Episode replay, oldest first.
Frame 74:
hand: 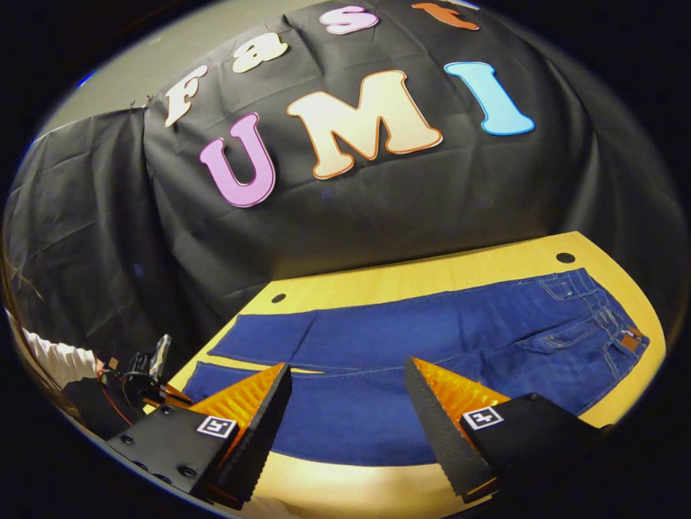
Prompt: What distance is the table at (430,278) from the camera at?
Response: about 0.55 metres

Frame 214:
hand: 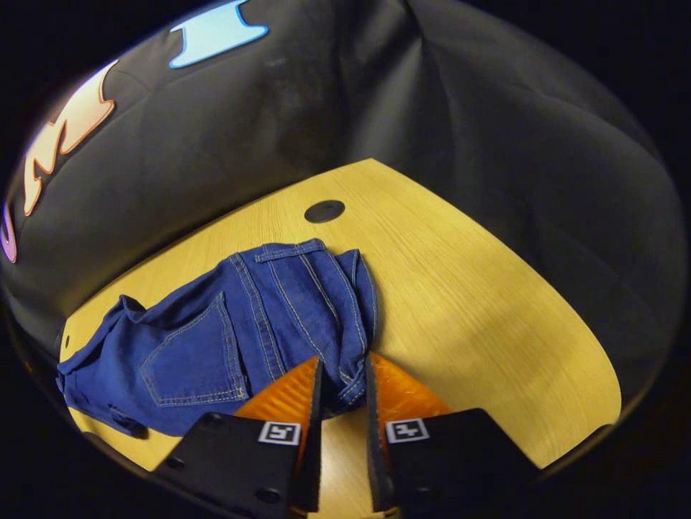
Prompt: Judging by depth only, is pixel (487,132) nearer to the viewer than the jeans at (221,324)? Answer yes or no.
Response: no

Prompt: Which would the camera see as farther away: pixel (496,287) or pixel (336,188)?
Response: pixel (336,188)

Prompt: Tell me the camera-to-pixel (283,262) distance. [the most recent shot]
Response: about 0.19 metres

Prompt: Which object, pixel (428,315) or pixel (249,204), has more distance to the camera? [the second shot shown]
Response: pixel (249,204)

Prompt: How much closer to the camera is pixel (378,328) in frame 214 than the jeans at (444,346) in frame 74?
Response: 0.17 metres

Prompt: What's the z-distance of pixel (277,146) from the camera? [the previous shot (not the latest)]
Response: about 0.56 metres

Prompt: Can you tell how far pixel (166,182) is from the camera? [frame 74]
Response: about 0.65 metres

